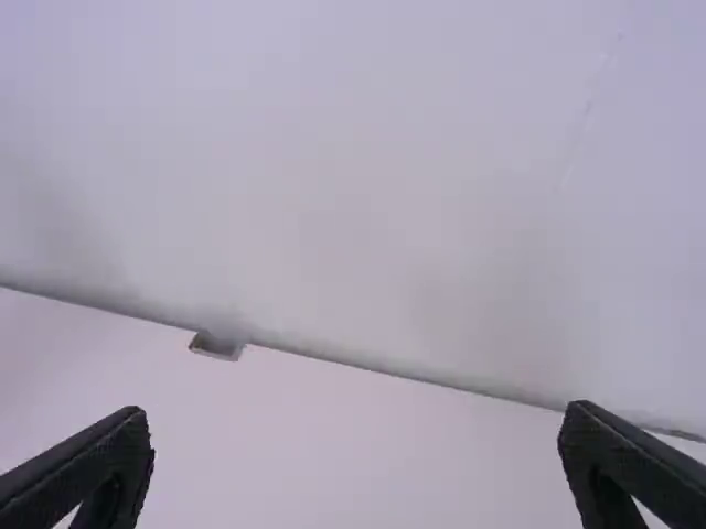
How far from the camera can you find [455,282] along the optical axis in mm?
447

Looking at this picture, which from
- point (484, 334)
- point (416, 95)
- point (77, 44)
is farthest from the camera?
point (484, 334)

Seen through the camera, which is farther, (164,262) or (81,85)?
(164,262)

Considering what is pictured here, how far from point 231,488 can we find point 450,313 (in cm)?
28.3

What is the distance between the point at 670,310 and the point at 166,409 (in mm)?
525

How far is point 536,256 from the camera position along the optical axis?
0.41m

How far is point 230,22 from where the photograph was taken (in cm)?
33.6

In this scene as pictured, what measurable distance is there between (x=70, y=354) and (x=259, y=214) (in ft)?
0.97

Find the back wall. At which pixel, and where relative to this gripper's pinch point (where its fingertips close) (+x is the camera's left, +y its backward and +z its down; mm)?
(353, 187), offset (1, -309, -111)

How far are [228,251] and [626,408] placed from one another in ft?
1.64

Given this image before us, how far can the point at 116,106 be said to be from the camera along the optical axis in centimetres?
40.4

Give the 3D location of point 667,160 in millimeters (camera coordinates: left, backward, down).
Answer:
(-242, -330, -84)

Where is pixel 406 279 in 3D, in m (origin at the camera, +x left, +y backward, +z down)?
(-0.055, -0.458, 0.010)

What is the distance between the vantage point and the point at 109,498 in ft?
0.27

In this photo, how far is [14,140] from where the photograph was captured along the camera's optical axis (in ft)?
1.49

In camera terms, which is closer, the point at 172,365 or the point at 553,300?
the point at 553,300

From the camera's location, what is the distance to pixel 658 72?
0.974 feet

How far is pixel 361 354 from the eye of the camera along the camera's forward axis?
0.55 meters
